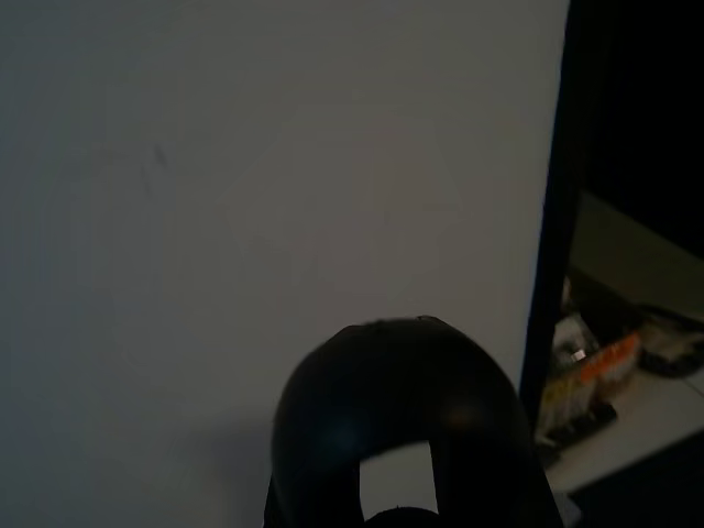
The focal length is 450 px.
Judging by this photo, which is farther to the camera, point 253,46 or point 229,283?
point 229,283

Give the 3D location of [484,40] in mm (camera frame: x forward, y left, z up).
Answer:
(280, -84, 138)

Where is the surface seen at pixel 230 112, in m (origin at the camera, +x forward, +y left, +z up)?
(0.253, 0.069, 0.083)

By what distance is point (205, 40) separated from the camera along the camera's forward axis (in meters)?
0.230

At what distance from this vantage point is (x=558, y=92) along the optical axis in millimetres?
314

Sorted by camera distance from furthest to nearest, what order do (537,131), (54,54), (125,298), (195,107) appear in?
(537,131) > (125,298) > (195,107) > (54,54)

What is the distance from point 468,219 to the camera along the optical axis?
1.166 ft

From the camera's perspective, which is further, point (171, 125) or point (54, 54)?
point (171, 125)

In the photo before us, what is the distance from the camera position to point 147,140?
0.245 meters

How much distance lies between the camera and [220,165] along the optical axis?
0.874 ft

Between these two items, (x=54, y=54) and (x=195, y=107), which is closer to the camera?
(x=54, y=54)

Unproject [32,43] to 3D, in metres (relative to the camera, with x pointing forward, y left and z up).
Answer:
(0.207, 0.148, 0.100)

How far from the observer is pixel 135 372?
31.2 cm

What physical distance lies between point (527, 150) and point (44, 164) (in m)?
0.315

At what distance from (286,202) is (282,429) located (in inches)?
9.09

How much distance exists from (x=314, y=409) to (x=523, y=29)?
0.971 feet

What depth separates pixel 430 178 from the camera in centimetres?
32.3

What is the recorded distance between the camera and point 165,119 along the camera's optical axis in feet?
0.797

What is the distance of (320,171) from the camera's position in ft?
0.955

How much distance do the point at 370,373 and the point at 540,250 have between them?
36.0 cm

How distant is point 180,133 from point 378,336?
212 millimetres

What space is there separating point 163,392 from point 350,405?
30.2 centimetres

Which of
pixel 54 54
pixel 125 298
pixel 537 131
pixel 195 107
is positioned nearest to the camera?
pixel 54 54
